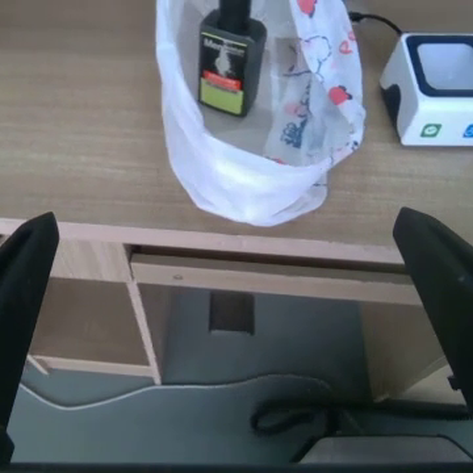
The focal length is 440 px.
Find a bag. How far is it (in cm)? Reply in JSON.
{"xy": [252, 162], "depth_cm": 33.2}
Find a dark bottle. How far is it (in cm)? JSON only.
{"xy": [231, 33], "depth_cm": 41.2}
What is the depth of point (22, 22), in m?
0.60
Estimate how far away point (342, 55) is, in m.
0.47
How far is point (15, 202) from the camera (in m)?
0.43
